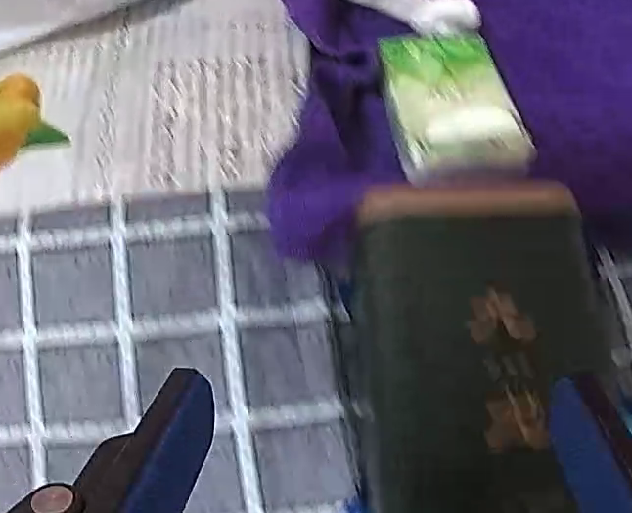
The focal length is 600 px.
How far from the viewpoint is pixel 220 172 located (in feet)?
0.895

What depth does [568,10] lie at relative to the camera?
31.7cm

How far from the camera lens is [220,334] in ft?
0.754

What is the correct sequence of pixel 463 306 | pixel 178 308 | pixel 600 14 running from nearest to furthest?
1. pixel 463 306
2. pixel 178 308
3. pixel 600 14

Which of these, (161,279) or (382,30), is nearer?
(161,279)

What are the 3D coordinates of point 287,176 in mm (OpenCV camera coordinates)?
(-10, -28, 207)

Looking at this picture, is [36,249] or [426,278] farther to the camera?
[36,249]

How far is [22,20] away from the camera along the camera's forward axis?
27.9cm

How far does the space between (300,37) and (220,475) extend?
223mm

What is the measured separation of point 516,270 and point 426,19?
163 mm

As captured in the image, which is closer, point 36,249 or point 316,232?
point 316,232

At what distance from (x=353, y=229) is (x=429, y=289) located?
36 mm

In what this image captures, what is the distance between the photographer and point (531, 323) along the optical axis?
174mm

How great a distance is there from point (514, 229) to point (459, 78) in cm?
9.9

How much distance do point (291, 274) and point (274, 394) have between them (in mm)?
48

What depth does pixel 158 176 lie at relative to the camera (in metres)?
0.272

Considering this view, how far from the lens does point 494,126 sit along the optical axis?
24.2cm

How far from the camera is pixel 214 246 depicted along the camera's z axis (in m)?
0.240

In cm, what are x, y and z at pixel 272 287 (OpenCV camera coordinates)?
(-1.7, 1.2, 23.7)

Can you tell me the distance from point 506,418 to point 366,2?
0.706 ft

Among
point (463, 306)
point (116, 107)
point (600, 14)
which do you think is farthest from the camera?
point (600, 14)

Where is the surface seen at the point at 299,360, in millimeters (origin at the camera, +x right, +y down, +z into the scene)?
(-6, 40, 228)

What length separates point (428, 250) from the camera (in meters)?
0.185
